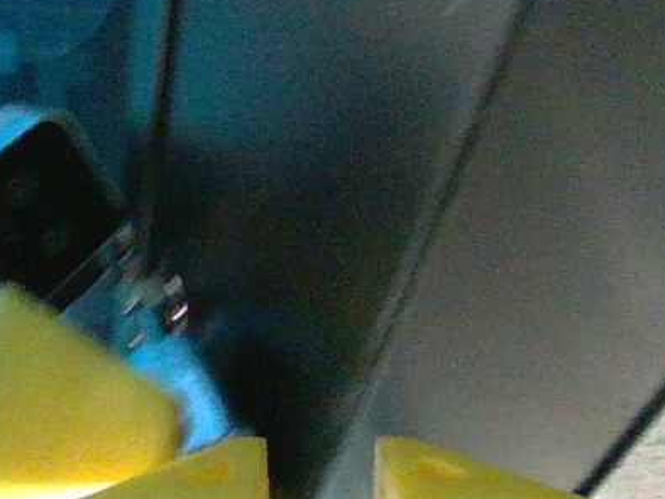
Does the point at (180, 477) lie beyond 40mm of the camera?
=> yes
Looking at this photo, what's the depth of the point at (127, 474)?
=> 94mm
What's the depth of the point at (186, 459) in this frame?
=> 83mm
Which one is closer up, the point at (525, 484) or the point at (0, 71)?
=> the point at (525, 484)
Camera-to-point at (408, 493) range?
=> 74mm
